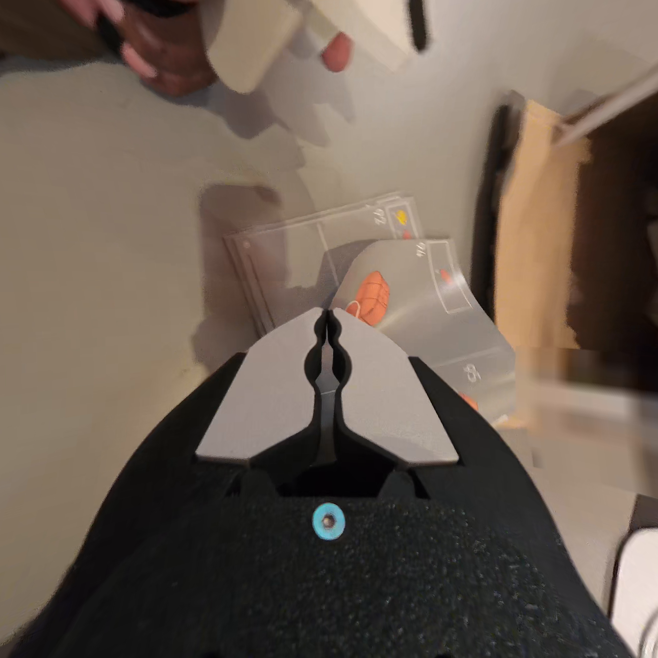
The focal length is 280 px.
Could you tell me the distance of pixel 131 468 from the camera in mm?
61

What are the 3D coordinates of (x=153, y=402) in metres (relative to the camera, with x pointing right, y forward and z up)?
(-0.100, 0.158, -0.042)

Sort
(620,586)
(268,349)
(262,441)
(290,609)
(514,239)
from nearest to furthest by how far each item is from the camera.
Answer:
(290,609)
(262,441)
(268,349)
(514,239)
(620,586)

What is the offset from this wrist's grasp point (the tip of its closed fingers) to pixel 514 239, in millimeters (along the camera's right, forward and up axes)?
(149, 76, 63)

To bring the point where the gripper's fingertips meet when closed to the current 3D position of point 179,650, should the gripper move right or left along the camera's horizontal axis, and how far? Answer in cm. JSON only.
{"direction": "left", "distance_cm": 1.9}

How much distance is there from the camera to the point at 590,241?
0.24 metres

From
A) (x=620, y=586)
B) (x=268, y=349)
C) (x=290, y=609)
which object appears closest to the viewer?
(x=290, y=609)

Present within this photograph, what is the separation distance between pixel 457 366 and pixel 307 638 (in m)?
0.15

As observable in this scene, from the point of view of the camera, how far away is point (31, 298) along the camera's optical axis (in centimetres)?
14.3

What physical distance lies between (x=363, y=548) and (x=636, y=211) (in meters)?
0.38

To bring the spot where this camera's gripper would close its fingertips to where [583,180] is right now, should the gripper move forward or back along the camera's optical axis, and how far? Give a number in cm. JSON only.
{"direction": "forward", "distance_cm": 9.4}

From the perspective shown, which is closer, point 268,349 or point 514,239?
point 268,349

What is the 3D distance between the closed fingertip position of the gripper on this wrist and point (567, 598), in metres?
0.12

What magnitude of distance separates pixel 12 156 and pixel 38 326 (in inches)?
3.39

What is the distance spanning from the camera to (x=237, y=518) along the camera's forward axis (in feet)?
0.16

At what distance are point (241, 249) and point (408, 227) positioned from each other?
0.12 metres

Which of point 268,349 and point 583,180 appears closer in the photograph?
point 268,349

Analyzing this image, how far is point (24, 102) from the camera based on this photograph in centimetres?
14.1

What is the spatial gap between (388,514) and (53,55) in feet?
0.78

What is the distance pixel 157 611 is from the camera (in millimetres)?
40

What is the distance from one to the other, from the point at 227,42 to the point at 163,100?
0.09m

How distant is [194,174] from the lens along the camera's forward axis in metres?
0.16

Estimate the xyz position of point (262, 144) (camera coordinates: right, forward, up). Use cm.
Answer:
(-4.2, 17.1, 11.4)

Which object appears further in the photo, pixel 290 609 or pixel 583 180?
pixel 583 180

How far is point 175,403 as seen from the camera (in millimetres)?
161

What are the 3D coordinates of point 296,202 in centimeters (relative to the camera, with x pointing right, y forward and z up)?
(-2.1, 17.7, 8.1)

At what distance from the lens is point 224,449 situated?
6.5cm
